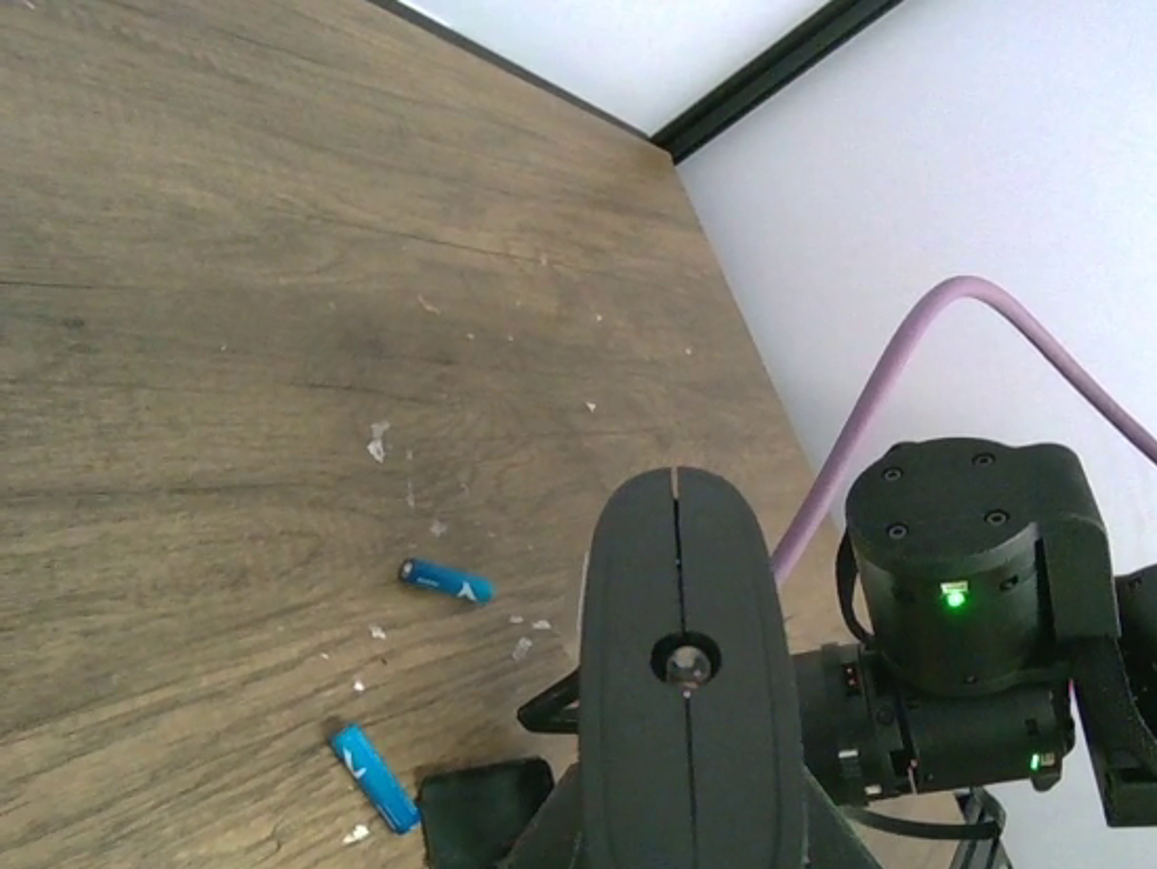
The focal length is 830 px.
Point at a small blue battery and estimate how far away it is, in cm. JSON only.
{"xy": [375, 779], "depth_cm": 28.7}
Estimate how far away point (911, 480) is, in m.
0.255
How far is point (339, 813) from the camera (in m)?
0.281
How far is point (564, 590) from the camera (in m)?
0.424
